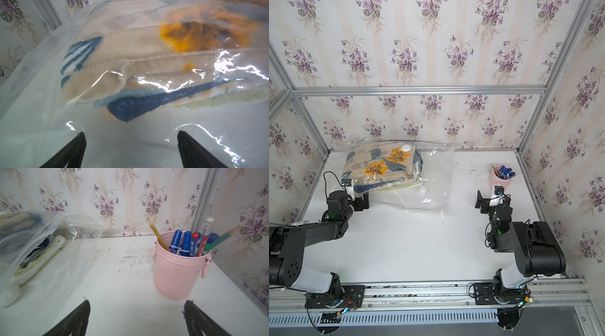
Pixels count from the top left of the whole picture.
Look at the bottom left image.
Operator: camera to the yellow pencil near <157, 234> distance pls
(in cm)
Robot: 18.8 centimeters
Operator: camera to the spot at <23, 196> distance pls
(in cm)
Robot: 41.1 centimeters
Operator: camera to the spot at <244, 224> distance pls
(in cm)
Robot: 26.5 centimeters
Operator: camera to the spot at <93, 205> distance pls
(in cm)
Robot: 43.9 centimeters
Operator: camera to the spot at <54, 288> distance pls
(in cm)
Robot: 24.4 centimeters
